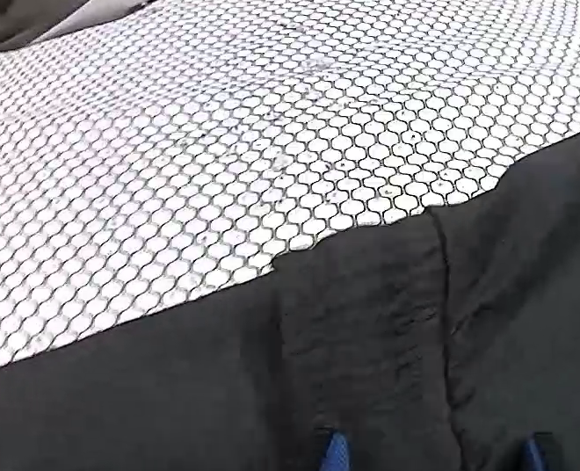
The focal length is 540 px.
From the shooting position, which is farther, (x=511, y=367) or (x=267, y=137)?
(x=267, y=137)

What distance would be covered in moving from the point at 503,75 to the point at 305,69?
0.387 ft

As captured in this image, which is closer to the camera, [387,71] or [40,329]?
[40,329]

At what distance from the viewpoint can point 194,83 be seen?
31.3cm

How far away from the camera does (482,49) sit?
12.61 inches

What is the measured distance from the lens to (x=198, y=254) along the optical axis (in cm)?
22.3

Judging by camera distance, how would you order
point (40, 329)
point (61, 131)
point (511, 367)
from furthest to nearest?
point (61, 131)
point (40, 329)
point (511, 367)

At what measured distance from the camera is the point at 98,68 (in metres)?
0.344

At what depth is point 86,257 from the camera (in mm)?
228

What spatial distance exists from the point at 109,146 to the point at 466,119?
0.190 metres

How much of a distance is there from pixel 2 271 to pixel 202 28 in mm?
216

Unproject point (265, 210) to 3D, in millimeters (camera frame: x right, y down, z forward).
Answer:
(-11, -11, 236)

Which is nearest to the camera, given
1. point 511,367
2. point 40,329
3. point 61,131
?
point 511,367

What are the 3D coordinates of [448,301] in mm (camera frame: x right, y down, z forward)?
(48, 20, 158)

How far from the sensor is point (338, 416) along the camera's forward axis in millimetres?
150

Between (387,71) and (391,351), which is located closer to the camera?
(391,351)

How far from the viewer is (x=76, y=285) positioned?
0.716 ft

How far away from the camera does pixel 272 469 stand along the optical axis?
14.6 cm

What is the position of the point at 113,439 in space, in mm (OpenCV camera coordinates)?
(-62, 64, 165)

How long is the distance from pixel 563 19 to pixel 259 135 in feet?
0.841

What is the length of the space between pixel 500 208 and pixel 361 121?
0.382 feet

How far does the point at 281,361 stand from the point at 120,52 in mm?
278

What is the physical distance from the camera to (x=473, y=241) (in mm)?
168
